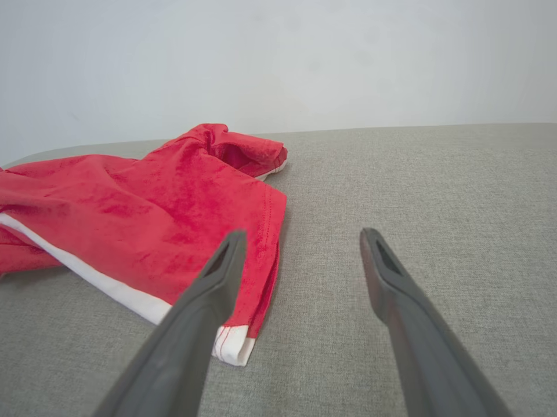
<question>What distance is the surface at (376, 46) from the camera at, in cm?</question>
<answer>Its depth is about 54.8 cm.</answer>
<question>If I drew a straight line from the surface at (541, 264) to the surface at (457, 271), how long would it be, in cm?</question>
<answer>That's roughly 5.9 cm.</answer>
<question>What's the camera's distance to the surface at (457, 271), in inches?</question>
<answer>It's roughly 7.1 in from the lens.</answer>
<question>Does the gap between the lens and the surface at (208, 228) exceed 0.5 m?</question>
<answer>No</answer>
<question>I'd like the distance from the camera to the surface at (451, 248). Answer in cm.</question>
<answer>Its depth is about 19.7 cm.</answer>
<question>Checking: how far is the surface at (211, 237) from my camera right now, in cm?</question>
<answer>23.5 cm from the camera.</answer>
